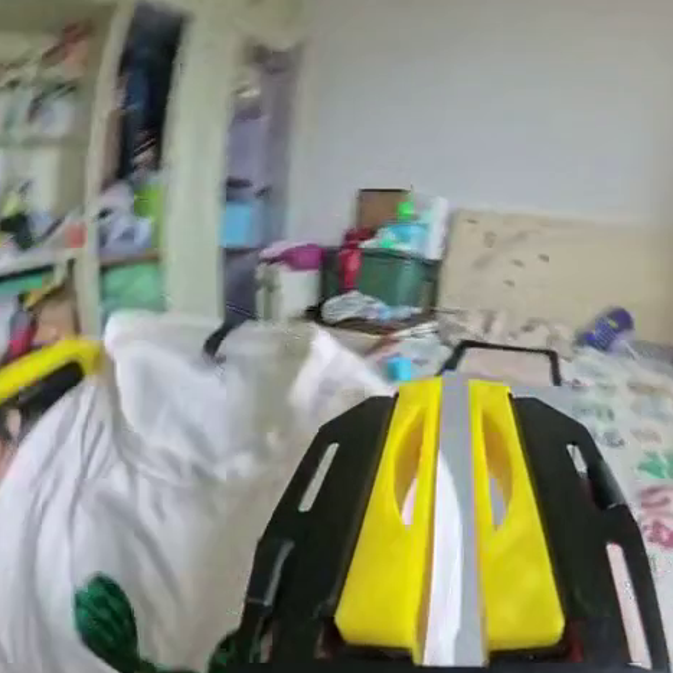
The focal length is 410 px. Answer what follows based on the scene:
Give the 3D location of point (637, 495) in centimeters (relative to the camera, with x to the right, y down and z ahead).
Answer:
(60.2, 31.6, 63.2)

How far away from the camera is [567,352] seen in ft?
5.595

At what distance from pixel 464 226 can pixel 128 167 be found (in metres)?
2.190

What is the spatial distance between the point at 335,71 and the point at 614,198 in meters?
2.179

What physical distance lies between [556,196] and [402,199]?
961 mm

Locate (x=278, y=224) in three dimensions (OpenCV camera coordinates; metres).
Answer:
(-0.470, -0.866, 3.209)

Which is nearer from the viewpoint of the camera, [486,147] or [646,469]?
[646,469]

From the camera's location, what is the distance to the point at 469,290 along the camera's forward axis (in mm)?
2374

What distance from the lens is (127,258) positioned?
2.531 metres

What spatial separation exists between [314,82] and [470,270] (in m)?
1.927

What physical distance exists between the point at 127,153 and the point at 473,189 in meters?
2.213

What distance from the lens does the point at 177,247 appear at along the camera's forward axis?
2740 mm

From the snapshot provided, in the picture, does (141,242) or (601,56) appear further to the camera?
(141,242)

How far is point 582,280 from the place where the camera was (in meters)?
2.022

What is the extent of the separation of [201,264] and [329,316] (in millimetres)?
1175

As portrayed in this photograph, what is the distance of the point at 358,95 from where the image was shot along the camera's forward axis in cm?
273.9

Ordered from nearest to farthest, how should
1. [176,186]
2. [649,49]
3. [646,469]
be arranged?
[646,469], [649,49], [176,186]

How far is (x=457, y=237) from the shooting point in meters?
2.418

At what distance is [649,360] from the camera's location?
166.6 cm

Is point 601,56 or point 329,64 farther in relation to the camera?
point 329,64

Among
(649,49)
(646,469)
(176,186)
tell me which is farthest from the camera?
(176,186)

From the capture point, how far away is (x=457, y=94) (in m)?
2.362

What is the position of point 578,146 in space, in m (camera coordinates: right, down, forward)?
(1.320, -1.178, 1.997)
